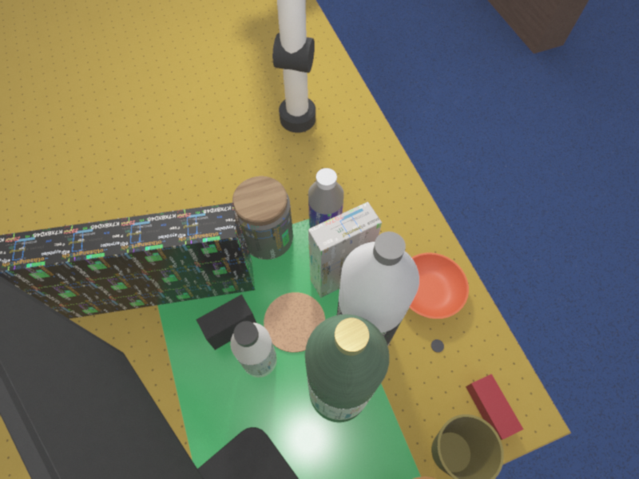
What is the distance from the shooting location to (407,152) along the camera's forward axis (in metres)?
2.022

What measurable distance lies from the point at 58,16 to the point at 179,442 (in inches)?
40.77

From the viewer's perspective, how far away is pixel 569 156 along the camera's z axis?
201.5 cm

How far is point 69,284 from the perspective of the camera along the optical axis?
0.620 m

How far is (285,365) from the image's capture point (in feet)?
2.274

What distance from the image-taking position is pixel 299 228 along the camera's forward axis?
0.803m

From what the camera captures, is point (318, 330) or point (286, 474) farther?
point (286, 474)

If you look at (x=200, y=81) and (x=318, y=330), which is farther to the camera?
(x=200, y=81)

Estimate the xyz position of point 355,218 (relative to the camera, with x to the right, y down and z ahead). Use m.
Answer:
(0.049, -0.028, 0.607)

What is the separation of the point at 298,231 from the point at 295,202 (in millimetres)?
62

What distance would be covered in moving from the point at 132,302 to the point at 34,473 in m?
0.503

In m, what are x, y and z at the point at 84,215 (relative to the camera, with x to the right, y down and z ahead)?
(-0.424, -0.043, 0.816)

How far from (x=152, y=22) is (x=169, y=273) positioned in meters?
0.715

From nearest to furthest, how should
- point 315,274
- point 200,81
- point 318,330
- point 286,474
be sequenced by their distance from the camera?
1. point 318,330
2. point 286,474
3. point 315,274
4. point 200,81

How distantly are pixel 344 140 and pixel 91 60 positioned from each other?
0.598 m

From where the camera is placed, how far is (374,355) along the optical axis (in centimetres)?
43.4

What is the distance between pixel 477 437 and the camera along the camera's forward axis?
2.000 feet

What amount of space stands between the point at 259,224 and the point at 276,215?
0.097 ft

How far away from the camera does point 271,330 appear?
71.4 centimetres

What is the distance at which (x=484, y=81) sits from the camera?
7.301 feet

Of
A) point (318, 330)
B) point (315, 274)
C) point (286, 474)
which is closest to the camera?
point (318, 330)

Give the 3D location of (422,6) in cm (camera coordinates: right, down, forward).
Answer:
(56.8, -127.9, 248.3)

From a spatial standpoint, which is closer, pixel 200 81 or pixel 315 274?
pixel 315 274
